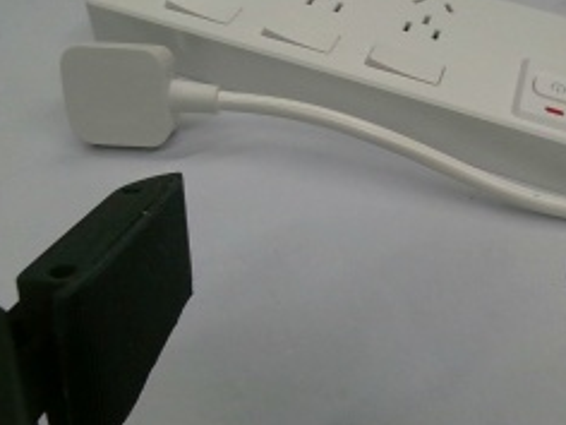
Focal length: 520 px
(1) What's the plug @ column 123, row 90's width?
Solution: 1.4 inches.
